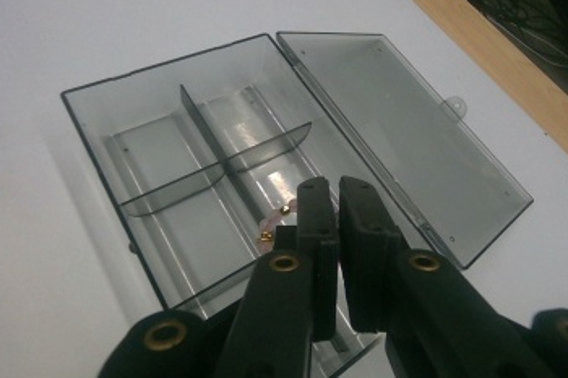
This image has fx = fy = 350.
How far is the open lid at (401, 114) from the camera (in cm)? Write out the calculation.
Actual size ~ 20.1 cm
Edges: (340, 33), (495, 239)
Apparent size = sqrt((495 - 340)**2 + (239 - 33)**2) = 258 px
Distance = focal length * actual size / apparent size = 350 * 20.1 / 258 = 27.3 cm
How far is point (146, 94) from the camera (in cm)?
20.7
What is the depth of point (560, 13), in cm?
151.4
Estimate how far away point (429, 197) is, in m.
0.24
